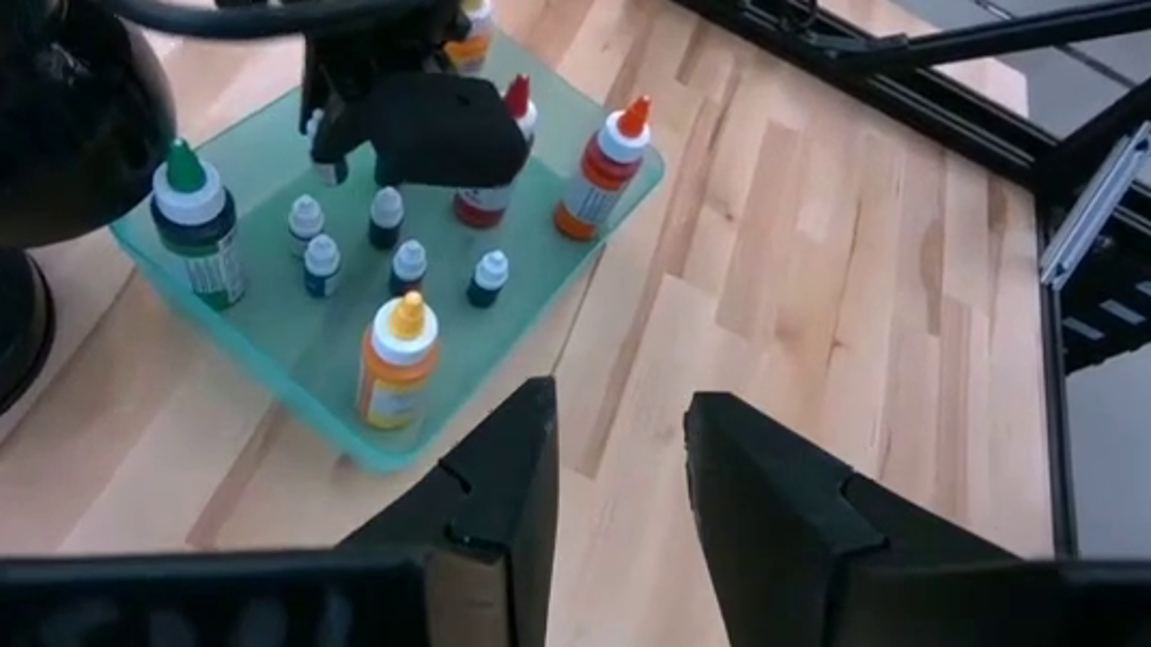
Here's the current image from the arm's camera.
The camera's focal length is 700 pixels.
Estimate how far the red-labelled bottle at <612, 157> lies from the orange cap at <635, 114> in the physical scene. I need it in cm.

2.9 cm.

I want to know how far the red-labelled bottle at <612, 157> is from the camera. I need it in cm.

39.9 cm.

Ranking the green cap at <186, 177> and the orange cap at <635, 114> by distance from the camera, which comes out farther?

The orange cap.

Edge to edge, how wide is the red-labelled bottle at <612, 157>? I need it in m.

0.032 m.

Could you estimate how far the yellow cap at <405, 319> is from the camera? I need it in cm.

29.0 cm.

